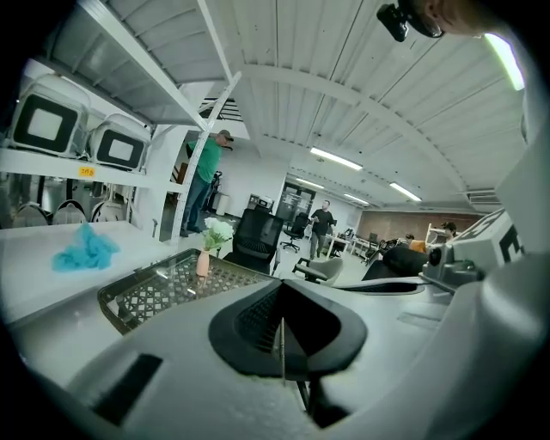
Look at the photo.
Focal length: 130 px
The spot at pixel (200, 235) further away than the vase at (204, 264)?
yes
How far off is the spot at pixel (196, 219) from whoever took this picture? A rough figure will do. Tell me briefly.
Its depth is about 2.0 meters.
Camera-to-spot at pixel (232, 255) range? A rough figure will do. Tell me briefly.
1.3 meters, roughly.
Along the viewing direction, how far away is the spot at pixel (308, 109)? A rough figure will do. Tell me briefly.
About 1.9 meters.
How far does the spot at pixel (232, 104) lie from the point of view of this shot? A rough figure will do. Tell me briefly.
The camera is 3.2 meters from the spot at pixel (232, 104).
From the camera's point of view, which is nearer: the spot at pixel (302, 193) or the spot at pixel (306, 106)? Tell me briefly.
The nearer one is the spot at pixel (306, 106).
